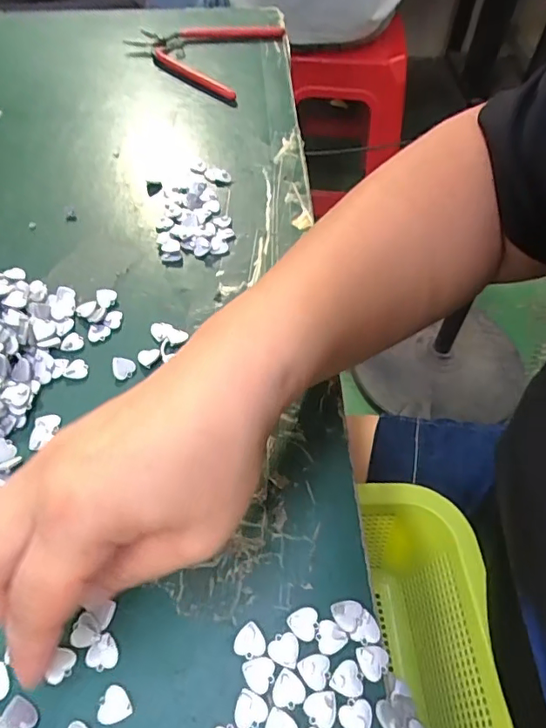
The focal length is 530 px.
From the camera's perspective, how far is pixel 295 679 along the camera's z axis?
201 millimetres

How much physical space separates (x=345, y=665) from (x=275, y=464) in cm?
8.9

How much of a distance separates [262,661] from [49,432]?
0.478ft

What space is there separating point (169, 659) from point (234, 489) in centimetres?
8.4

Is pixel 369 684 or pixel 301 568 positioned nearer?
pixel 369 684

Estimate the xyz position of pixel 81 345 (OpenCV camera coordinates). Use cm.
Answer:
(-10.7, -1.0, 29.4)

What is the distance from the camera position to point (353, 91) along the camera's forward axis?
3.541 ft

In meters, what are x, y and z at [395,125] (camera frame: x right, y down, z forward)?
(0.284, -0.550, 1.218)

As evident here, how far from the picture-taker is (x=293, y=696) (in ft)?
0.650

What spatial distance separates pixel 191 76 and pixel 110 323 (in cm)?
28.0

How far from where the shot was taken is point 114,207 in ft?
1.197

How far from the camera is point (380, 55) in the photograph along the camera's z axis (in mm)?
1027

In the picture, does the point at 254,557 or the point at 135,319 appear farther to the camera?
the point at 135,319

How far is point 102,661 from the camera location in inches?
8.05

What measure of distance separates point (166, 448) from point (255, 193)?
0.262m

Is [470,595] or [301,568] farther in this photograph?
[470,595]

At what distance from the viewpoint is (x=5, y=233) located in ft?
1.136

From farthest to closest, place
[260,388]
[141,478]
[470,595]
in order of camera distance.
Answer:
[470,595], [260,388], [141,478]

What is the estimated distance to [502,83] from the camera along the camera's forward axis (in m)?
2.022

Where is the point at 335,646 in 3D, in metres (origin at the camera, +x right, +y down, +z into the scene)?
(0.025, 0.111, 0.208)

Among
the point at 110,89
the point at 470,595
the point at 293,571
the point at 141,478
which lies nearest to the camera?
the point at 141,478

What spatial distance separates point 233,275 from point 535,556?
22.3 centimetres

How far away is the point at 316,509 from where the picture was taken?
24.2 centimetres
